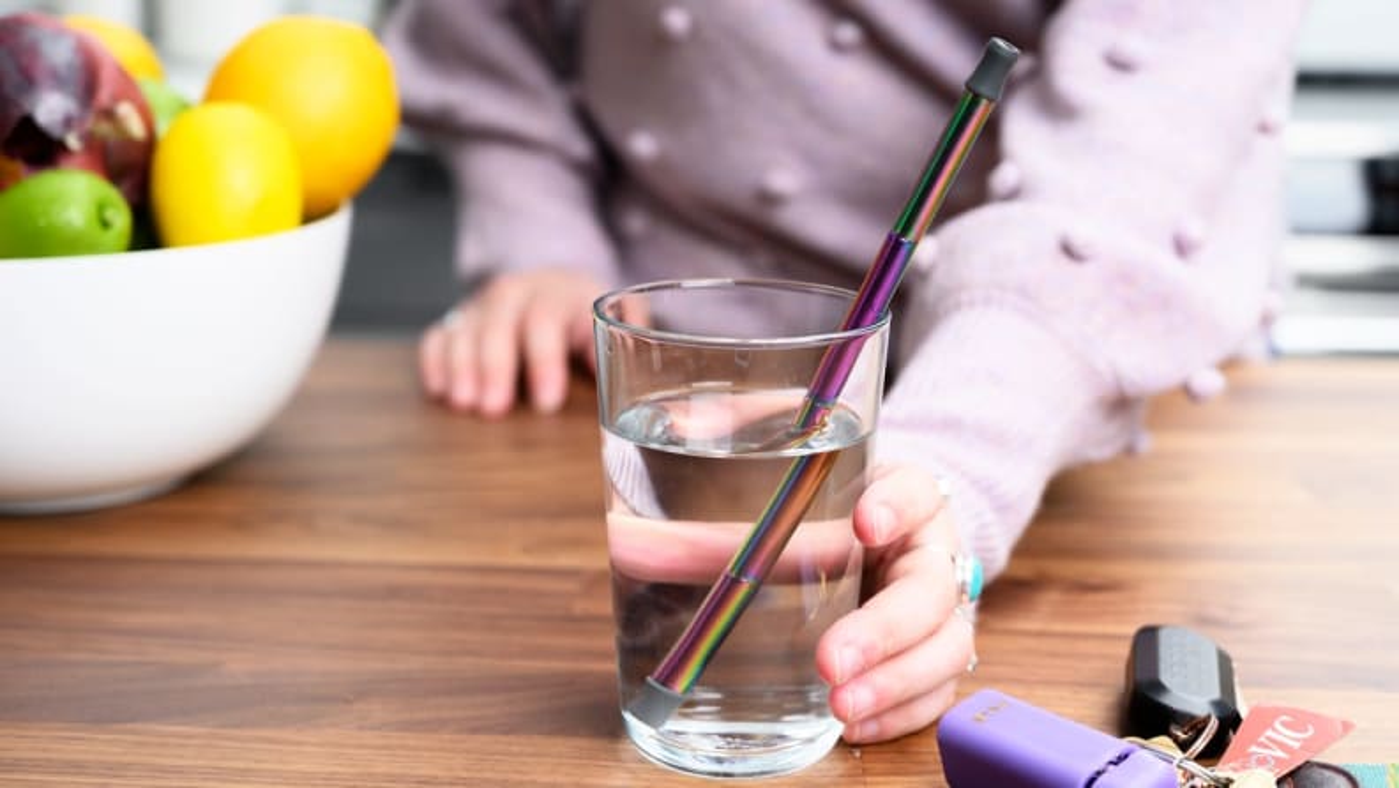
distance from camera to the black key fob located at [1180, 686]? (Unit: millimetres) 651 mm
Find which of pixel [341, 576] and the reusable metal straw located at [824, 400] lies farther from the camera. pixel [341, 576]
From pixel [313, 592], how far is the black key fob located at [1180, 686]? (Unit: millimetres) 279 mm
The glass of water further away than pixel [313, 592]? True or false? false
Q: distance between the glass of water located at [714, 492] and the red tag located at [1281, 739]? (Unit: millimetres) 167 mm
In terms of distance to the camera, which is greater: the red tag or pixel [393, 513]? pixel [393, 513]
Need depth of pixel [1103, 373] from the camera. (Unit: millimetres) 801 mm
